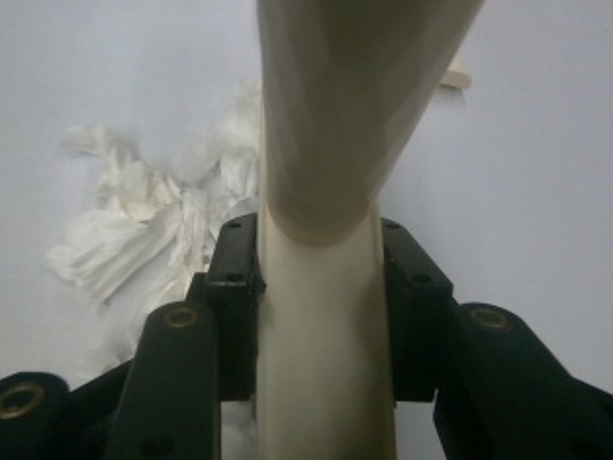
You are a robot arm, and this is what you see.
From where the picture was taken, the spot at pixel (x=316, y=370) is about 0.080 m away.
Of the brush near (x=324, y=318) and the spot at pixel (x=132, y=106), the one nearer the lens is the brush near (x=324, y=318).
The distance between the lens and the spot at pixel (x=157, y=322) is 0.069 m.
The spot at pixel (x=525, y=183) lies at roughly 0.226 m from the camera.
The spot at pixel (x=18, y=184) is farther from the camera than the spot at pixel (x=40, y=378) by 0.099 m.
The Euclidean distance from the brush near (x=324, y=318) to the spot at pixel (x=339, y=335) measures 0.004 m.
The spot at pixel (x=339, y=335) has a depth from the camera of 0.083 m.
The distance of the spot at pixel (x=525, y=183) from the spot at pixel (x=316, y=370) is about 0.189 m.
